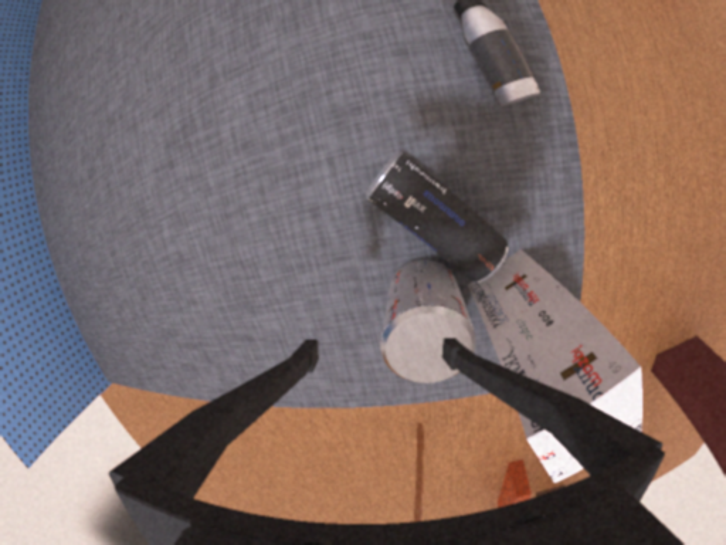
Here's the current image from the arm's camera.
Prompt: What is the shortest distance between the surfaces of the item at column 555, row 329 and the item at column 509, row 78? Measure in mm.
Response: 147

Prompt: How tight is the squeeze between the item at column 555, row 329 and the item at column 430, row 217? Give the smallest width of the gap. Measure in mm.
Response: 13

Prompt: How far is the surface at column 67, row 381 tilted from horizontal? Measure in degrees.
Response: 90

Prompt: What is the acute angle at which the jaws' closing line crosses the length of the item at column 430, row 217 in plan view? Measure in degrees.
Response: 36

